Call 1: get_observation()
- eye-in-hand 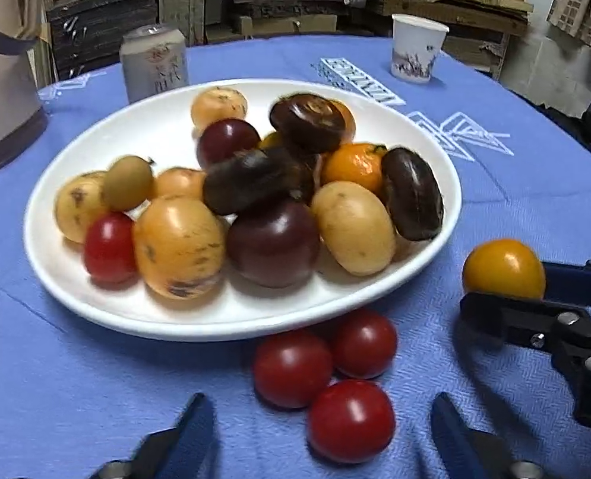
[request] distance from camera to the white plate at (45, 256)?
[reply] I'd estimate 6 inches.
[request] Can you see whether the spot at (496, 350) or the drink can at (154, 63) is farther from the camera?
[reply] The drink can at (154, 63), by depth.
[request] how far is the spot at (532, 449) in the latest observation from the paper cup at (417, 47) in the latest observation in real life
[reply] It's about 17 inches.
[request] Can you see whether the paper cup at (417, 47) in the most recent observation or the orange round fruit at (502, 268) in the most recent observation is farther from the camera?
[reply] The paper cup.
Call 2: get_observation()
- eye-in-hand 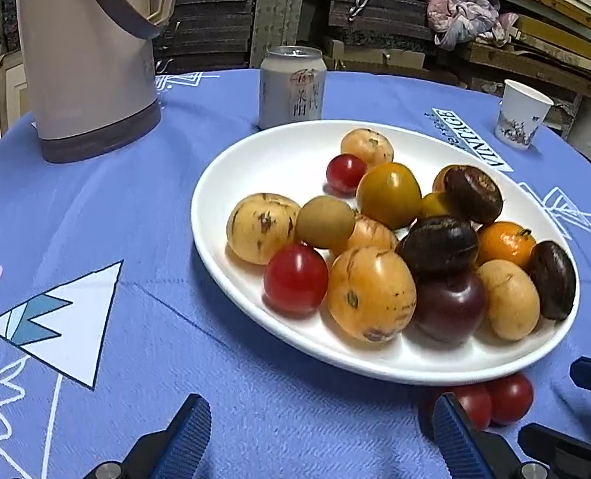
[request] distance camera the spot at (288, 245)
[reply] It's roughly 7 inches from the lens.
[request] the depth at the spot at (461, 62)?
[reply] I'd say 47 inches.
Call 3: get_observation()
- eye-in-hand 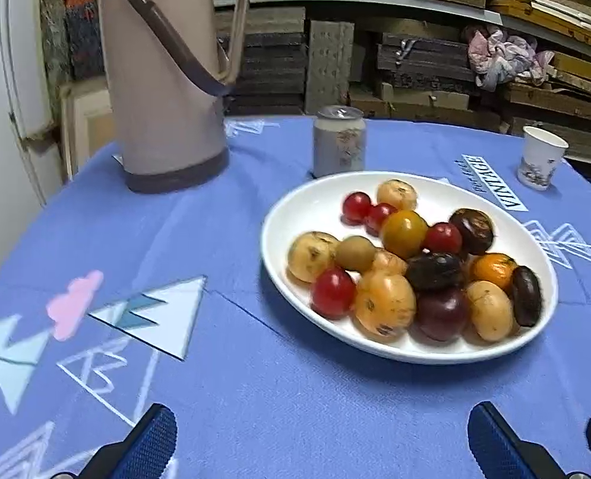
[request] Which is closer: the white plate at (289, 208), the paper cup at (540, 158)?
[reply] The white plate is nearer.
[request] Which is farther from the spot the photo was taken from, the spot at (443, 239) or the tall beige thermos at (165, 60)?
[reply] That's the tall beige thermos at (165, 60).
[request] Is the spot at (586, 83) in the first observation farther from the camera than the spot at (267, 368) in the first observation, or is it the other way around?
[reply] The spot at (586, 83) in the first observation is deeper.
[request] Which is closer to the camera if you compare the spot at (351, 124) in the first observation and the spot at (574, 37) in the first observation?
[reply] It's the spot at (351, 124) in the first observation.
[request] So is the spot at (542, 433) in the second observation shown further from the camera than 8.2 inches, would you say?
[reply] No.
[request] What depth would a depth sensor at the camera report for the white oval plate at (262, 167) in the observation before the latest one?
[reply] Looks like 11 inches.
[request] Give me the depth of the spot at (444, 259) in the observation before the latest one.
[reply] Depth: 6 inches.
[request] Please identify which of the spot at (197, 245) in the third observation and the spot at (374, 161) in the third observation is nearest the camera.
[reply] The spot at (197, 245) in the third observation.
